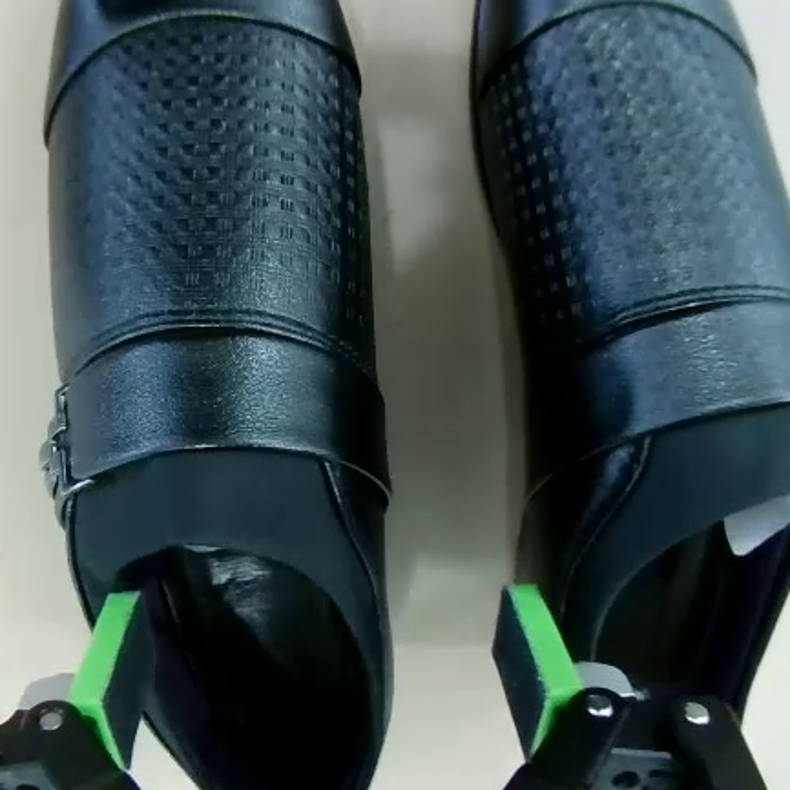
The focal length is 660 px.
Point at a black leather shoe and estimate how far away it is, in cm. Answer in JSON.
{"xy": [216, 447], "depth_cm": 11.5}
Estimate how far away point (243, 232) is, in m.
0.124
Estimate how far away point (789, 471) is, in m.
0.104
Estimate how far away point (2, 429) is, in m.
0.213
